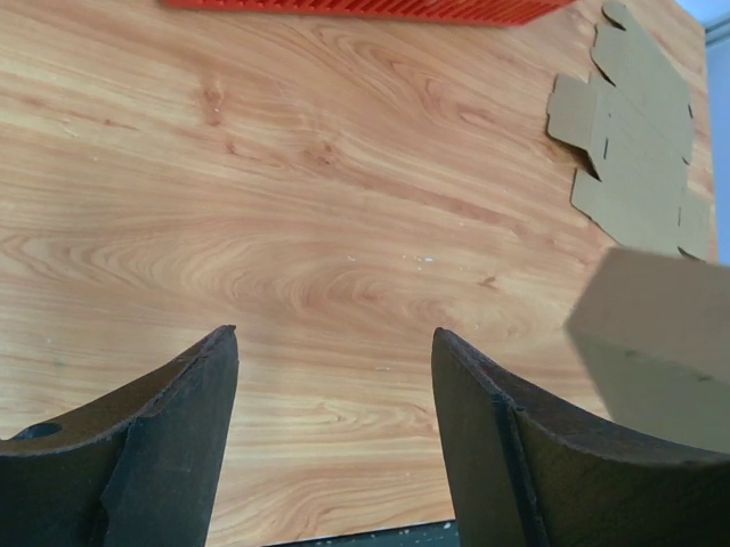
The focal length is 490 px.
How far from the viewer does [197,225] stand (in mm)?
309

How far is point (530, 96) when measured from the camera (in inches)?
20.98

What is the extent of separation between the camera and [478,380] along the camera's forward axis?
0.10 meters

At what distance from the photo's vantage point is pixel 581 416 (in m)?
0.09

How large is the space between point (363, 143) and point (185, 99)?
0.463 feet

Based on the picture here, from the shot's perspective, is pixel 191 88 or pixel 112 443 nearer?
pixel 112 443

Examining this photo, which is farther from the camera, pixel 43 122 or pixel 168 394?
pixel 43 122

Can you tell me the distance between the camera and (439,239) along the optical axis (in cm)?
43.1

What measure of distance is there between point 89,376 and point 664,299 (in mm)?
293

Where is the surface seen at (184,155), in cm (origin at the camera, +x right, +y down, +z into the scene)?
(-11.6, -7.6, 31.0)

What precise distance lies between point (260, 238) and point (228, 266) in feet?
0.10

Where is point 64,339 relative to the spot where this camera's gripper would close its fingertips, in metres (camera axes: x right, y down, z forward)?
(-0.155, 0.017, 0.110)

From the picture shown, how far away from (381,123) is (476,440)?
13.57 inches

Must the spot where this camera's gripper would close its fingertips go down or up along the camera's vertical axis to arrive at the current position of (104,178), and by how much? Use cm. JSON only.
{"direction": "up", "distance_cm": 7.5}

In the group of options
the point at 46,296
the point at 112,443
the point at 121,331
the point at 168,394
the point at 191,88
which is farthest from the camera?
the point at 191,88

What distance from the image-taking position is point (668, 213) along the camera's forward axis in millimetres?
672

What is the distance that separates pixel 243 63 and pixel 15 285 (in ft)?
0.67

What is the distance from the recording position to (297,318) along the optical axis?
343 millimetres

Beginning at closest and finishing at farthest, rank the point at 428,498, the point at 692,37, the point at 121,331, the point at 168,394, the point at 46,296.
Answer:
the point at 168,394
the point at 46,296
the point at 121,331
the point at 428,498
the point at 692,37

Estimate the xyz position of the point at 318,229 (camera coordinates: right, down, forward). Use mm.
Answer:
(-34, -32, 362)

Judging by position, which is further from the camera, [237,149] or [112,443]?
[237,149]

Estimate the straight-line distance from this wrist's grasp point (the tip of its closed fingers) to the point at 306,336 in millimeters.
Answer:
201

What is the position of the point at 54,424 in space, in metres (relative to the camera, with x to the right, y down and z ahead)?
(-0.047, 0.023, 0.072)

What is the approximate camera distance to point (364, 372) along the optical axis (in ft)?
1.22

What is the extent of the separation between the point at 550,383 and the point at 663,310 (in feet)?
0.96

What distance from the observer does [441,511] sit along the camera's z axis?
0.40 meters

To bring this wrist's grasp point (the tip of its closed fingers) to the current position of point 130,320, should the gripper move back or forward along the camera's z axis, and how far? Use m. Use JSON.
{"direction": "forward", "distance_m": 0.131}
